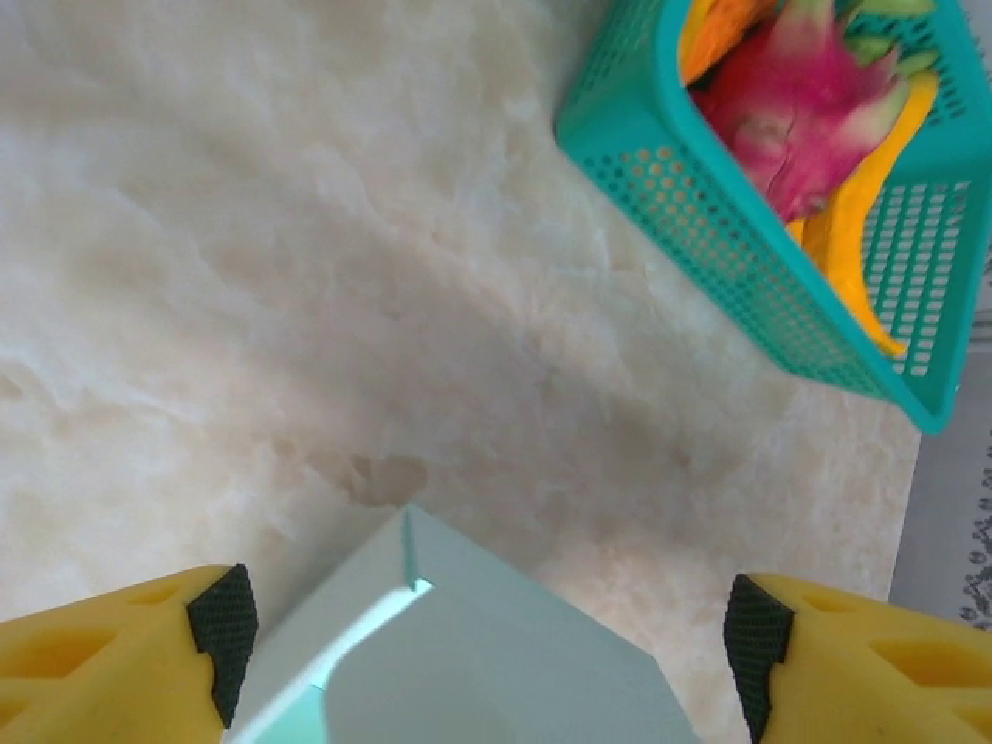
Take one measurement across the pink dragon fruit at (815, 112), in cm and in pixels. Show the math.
Physical span ≈ 9.2 cm
Opposite edges: (741, 44), (864, 157)
Span in the image = sqrt((864 - 741)^2 + (157 - 44)^2) = 167 px
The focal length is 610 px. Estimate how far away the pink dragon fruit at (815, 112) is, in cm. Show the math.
Distance = focal length * physical span / span in the image = 610 * 9.2 / 167 = 33.6 cm
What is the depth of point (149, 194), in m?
0.22
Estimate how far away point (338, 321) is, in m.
0.27
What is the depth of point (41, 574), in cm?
20.5
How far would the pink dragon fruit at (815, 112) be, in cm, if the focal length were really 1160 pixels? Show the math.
Distance = focal length * physical span / span in the image = 1160 * 9.2 / 167 = 63.9 cm
